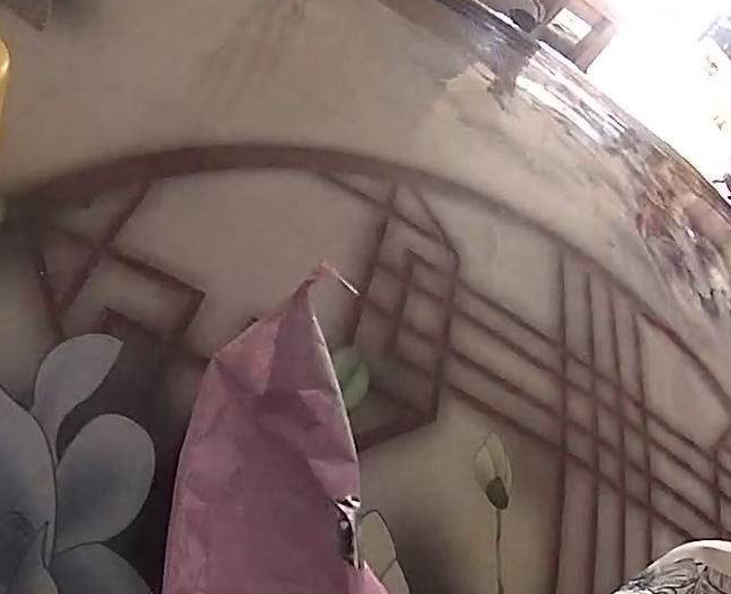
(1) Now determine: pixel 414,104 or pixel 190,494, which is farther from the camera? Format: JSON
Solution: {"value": "pixel 414,104"}
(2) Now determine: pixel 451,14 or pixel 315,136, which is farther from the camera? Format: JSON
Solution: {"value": "pixel 451,14"}
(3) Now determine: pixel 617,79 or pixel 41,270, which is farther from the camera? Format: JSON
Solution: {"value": "pixel 617,79"}
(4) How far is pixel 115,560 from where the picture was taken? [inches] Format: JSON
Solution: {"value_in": 4.8}
